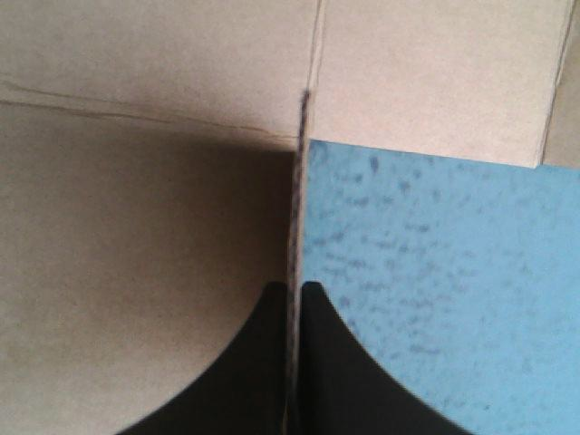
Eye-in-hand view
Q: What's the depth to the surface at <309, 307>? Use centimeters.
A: 10.2 centimeters, roughly.
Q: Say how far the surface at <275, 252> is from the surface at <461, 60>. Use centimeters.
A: 9.9 centimeters
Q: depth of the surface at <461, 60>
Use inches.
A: Maybe 6.6 inches.
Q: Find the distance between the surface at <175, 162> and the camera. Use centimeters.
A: About 14.2 centimeters.
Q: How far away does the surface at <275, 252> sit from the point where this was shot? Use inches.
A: Maybe 6.2 inches.
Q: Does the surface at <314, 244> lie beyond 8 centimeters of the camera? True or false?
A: True.
